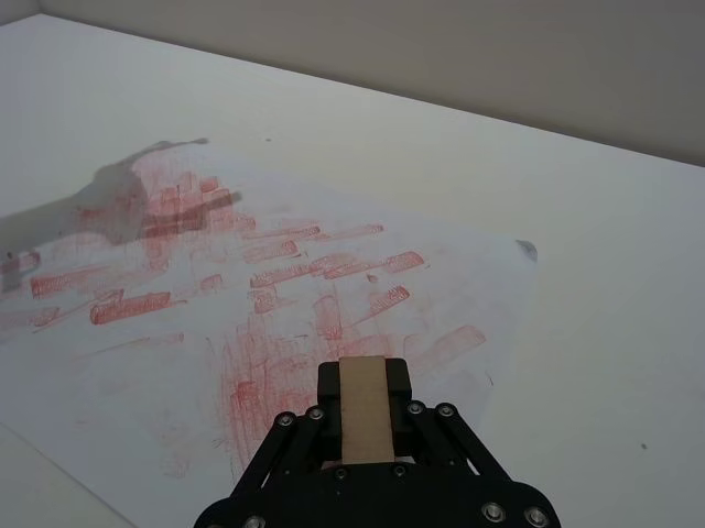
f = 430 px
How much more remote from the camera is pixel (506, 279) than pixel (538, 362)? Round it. Pixel (506, 279) is 3cm farther back.
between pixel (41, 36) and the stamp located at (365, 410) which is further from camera Farther: pixel (41, 36)
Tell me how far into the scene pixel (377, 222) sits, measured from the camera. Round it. Looks like 26cm.
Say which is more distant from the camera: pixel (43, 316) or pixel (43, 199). It would be pixel (43, 199).
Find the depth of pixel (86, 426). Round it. It's 18cm away.
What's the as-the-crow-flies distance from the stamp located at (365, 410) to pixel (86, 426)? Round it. It comes to 13cm.
